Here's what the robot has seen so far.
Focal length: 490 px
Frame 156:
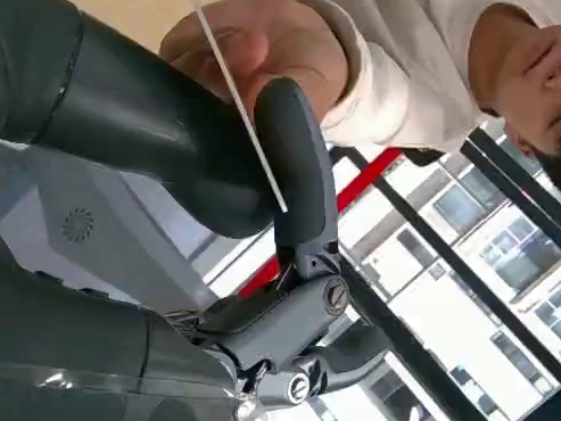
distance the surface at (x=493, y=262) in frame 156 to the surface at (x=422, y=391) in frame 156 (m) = 0.98
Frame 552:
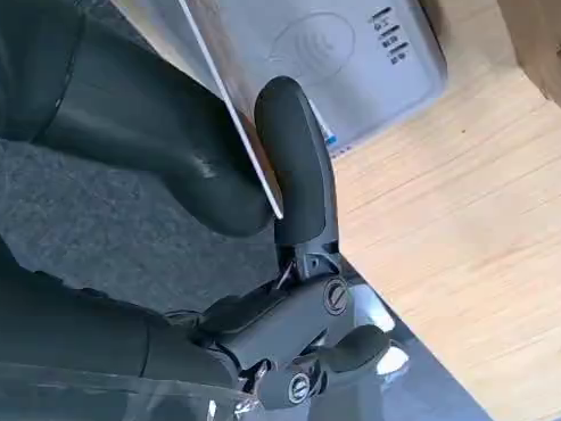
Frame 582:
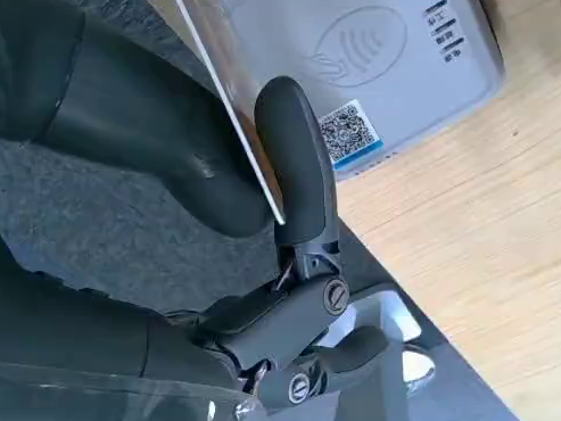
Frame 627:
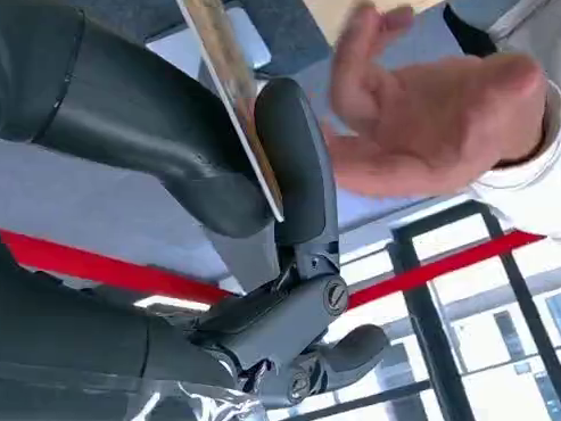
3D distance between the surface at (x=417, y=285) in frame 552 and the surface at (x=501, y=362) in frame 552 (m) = 0.15
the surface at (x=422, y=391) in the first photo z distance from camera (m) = 3.21
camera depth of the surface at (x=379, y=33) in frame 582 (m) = 0.17
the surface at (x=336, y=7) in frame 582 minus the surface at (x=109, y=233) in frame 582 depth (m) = -1.10
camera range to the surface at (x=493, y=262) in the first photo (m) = 3.13
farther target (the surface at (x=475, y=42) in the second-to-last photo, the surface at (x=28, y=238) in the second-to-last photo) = surface at (x=28, y=238) in the second-to-last photo
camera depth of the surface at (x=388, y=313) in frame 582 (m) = 1.46
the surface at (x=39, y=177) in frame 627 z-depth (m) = 2.05
